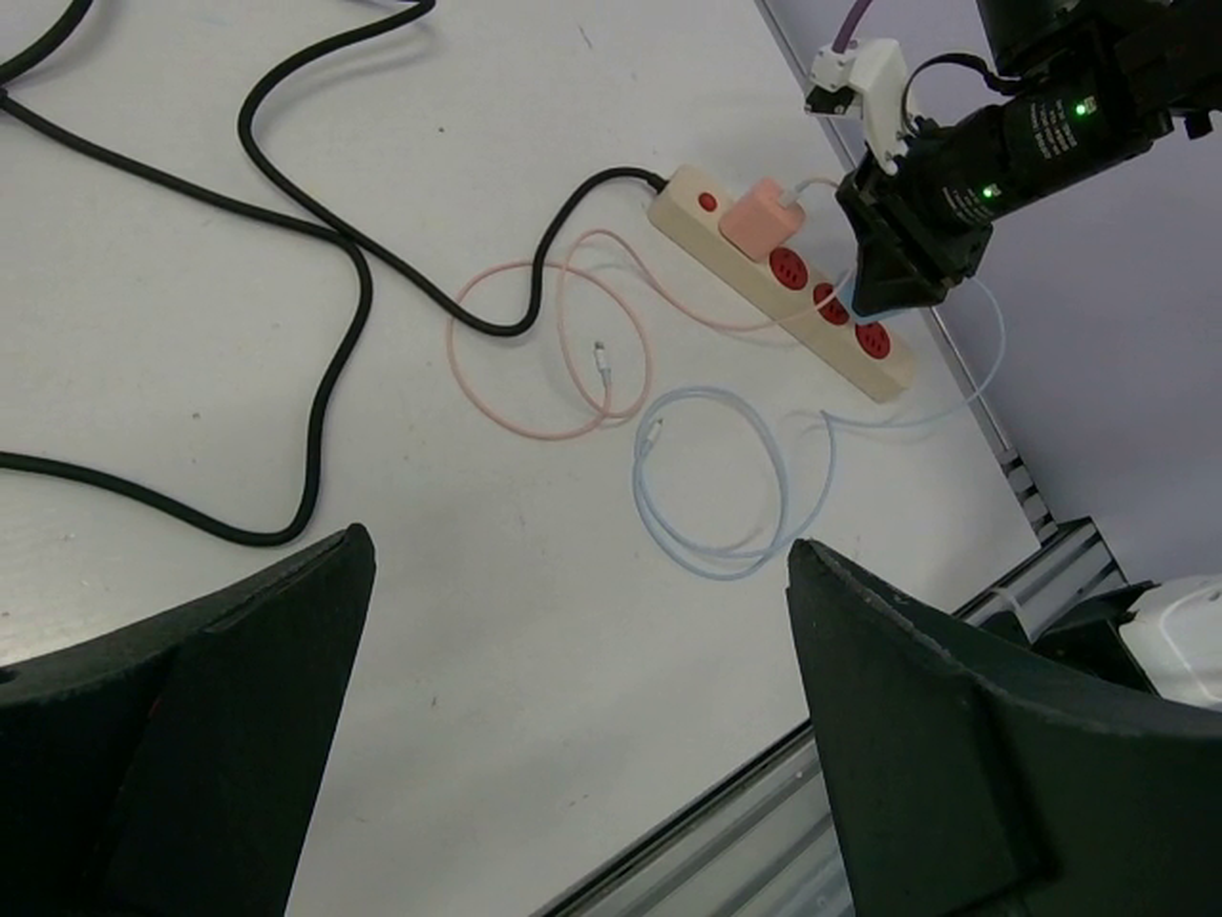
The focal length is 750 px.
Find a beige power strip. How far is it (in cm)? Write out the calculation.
Position in the image: (867, 354)
Edge pixels: (665, 189), (910, 384)
Apparent size = √((910 − 665)² + (384 − 189)²) = 313 px
Real size ≈ 24.8 cm
Distance = focal length × real size / apparent size = 750 × 24.8 / 313 = 59.4 cm
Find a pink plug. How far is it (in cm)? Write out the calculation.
Position in the image: (757, 224)
Edge pixels: (737, 246), (781, 203)
Apparent size = √((781 − 737)² + (246 − 203)²) = 62 px
Real size ≈ 4.3 cm
Distance = focal length × real size / apparent size = 750 × 4.3 / 62 = 52.0 cm
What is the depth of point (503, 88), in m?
0.530
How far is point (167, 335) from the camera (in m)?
0.361
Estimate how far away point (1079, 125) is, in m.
0.363
